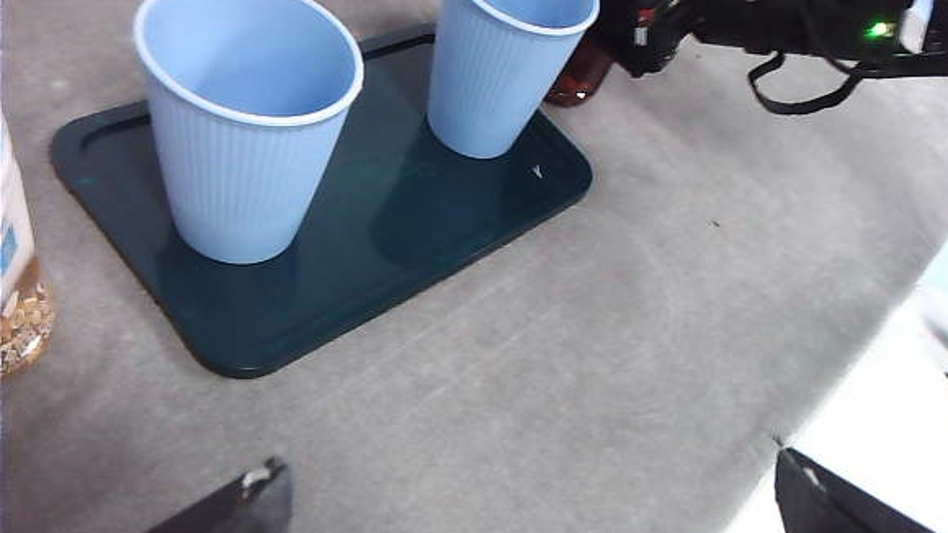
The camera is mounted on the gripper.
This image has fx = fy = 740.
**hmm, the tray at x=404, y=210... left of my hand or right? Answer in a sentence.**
It's left for the tray.

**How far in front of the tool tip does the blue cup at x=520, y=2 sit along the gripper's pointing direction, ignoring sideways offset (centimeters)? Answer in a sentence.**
That'd be 35.7 cm.

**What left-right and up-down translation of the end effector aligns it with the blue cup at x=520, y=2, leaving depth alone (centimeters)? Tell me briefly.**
1.0 cm left and 8.0 cm up, then it's aligned.

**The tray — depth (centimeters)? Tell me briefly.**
41.0 cm, roughly.

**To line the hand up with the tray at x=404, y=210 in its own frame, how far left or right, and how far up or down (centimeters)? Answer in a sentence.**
The sideways and vertical offset from the gripper's axis to the tray at x=404, y=210 is 7.4 cm left and 2.7 cm down.

